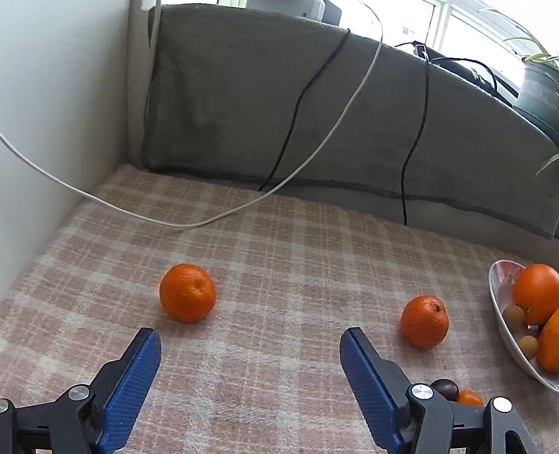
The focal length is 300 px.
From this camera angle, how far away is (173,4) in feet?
0.83

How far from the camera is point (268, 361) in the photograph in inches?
6.83

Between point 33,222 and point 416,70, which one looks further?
point 416,70

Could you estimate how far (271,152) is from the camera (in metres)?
0.34

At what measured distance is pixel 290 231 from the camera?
0.29m

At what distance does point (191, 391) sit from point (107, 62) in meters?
0.31

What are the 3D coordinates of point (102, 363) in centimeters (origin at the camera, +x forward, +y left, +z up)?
(14.1, 10.3, -7.9)

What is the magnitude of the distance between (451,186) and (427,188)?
39 millimetres

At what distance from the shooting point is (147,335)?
99mm

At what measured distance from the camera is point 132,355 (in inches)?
3.36

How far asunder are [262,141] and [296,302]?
19.6 centimetres

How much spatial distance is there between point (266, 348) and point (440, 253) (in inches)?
9.79

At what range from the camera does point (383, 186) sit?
361mm

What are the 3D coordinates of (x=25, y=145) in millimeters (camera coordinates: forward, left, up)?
(155, 180, 65)

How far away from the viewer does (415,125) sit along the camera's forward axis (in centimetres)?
31.5

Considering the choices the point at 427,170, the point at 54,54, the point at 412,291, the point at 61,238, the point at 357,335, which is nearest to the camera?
the point at 357,335

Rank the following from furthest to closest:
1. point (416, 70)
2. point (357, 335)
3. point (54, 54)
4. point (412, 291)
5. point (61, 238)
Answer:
1. point (416, 70)
2. point (412, 291)
3. point (61, 238)
4. point (54, 54)
5. point (357, 335)

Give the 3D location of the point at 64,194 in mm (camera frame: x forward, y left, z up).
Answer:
(219, 191, 34)

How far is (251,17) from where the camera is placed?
0.848 feet

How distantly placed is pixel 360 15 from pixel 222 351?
1.15 metres

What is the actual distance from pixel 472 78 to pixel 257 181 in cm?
43.7

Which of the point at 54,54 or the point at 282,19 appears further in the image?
the point at 282,19

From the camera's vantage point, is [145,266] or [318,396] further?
[145,266]
